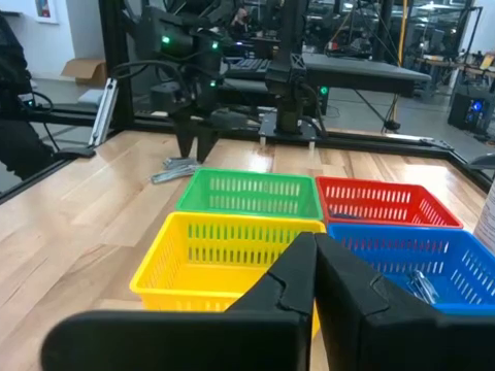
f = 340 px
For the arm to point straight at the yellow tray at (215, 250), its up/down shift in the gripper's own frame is 0.124 m down.
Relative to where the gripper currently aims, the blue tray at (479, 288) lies 0.168 m to the right and 0.140 m down.
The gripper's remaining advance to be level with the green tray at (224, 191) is 0.315 m.
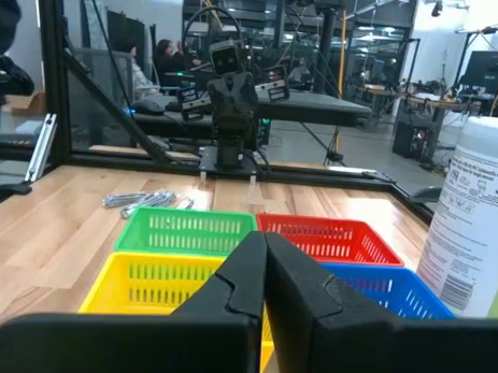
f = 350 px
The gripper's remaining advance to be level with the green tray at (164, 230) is 0.306 m.
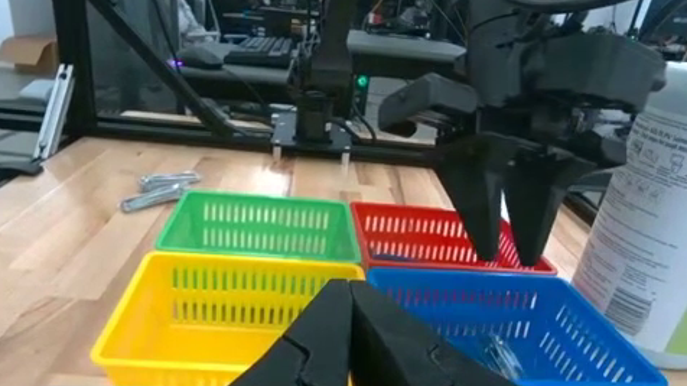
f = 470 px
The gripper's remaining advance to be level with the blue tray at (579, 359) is 0.159 m.
